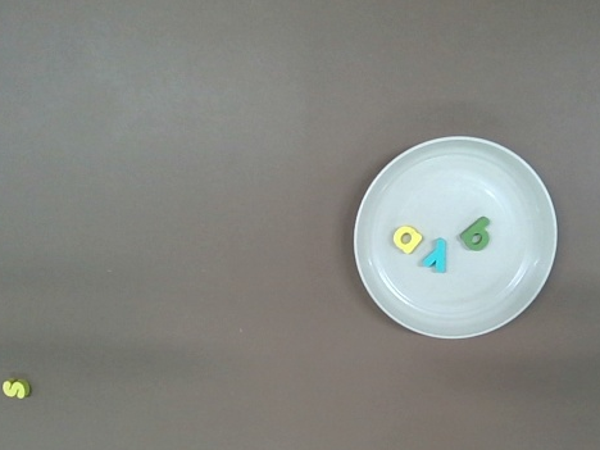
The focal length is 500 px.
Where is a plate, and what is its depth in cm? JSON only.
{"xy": [455, 236], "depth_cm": 50.2}
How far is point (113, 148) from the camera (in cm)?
49.3
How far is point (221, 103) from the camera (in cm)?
48.0
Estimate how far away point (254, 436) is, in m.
0.57
